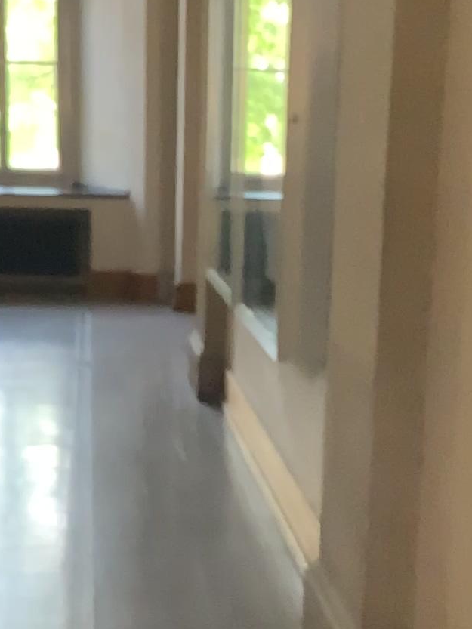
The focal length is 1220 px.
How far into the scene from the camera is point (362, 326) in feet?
8.97

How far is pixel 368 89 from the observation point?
9.02 feet

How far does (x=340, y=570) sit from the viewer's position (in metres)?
2.90

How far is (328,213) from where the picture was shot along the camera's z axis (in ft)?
10.8

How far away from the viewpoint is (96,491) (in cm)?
467

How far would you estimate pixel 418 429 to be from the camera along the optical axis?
105 inches

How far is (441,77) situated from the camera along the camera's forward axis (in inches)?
99.3
